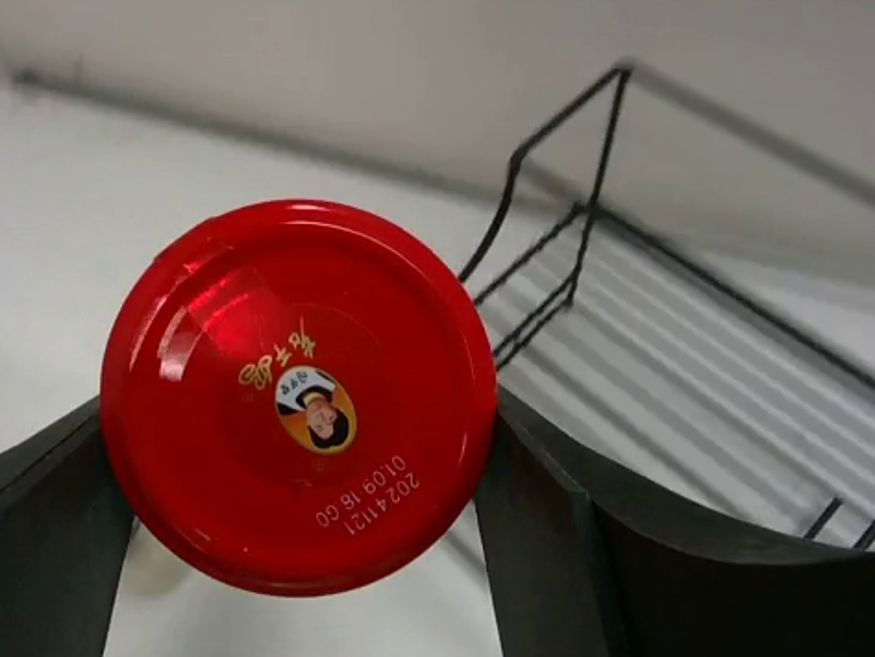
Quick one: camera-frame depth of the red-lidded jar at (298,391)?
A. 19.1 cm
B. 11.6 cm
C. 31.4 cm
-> B
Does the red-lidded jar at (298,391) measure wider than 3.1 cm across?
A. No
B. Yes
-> B
